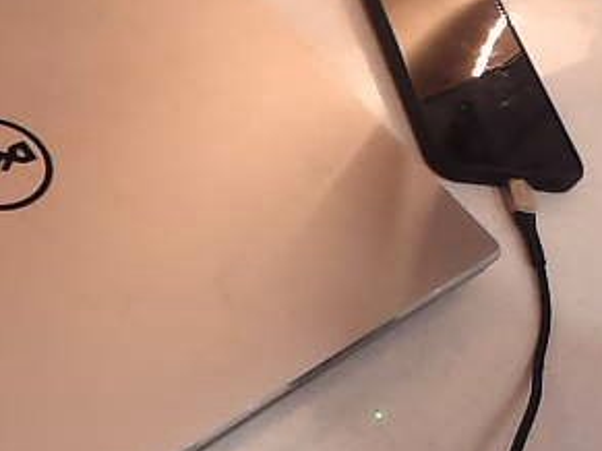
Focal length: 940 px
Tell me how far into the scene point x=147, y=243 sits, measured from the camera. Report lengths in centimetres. Approximately 30.4 cm.
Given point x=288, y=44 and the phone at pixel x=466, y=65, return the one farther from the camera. the phone at pixel x=466, y=65
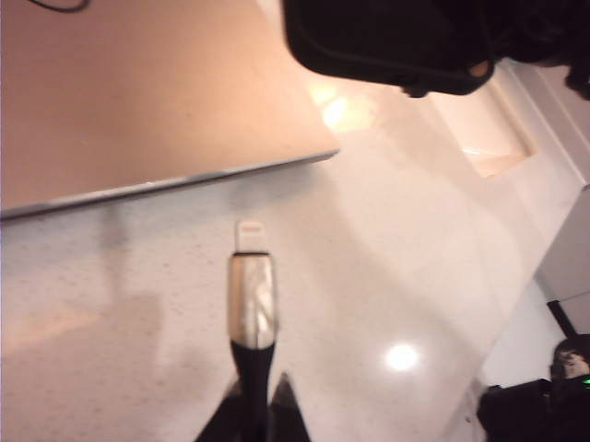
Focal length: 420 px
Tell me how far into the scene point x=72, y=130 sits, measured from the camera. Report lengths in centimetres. Approximately 17.1 cm.
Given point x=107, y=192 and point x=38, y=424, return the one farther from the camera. point x=107, y=192
